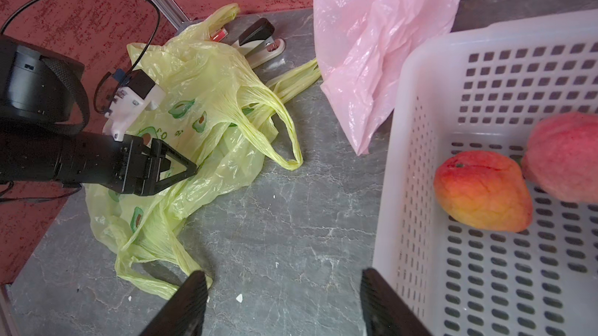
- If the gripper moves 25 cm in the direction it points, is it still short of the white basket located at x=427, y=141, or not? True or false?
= false
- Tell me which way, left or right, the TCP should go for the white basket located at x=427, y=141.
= right
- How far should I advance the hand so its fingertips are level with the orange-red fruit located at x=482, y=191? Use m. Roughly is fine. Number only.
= 0.09
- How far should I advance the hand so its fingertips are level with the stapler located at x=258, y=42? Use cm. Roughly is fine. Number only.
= 42
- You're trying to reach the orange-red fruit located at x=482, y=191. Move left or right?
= right
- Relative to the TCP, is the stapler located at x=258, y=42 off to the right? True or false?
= false
